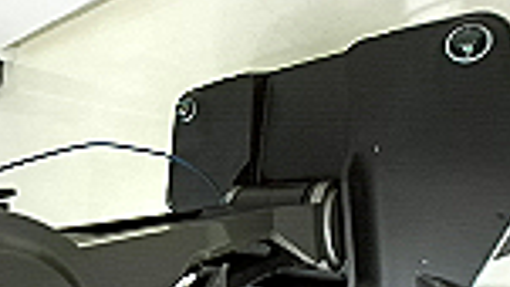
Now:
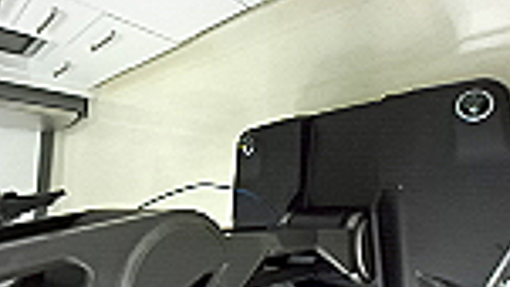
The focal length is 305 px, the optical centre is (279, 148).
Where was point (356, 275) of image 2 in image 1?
[324, 263]
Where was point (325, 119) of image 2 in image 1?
[285, 75]
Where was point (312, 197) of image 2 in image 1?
[266, 168]
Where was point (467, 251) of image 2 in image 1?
[460, 224]
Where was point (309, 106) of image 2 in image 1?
[263, 71]
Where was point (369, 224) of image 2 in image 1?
[339, 195]
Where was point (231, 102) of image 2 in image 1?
[173, 70]
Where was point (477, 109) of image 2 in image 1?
[472, 48]
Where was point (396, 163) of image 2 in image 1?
[371, 120]
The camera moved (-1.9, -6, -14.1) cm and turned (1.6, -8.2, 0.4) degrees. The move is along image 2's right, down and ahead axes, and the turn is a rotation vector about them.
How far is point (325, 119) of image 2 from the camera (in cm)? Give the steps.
In image 1: (285, 75)
Lens distortion: small
Corrected for the turn = (285, 75) rotated by (-1.6, 8.2, -0.4) degrees = (328, 83)
Disparity in y = 83 - 119 = -36 px
Pixels from centre = 83 - 148 = -65 px
Depth = (focal length * move down - pixels from centre * move ahead) / disparity = (305 * (-6) - (-65) * (-14.1)) / (-36) = (-1830 - 916.5) / (-36) = -2746.5 / (-36) = 76.3 cm
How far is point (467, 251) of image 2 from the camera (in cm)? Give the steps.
In image 1: (460, 224)
Lens distortion: small
Corrected for the turn = (460, 224) rotated by (-1.6, 8.2, -0.4) degrees = (527, 240)
Disparity in x = 527 - 467 = 60 px
Pixels from centre = 527 - 279 = 248 px
Depth = (focal length * move right - pixels from centre * move ahead) / disparity = (305 * (-1.9) - 248 * (-14.1)) / 60 = (-579.5 - (-3496.8)) / 60 = 2917.3 / 60 = 48.6 cm
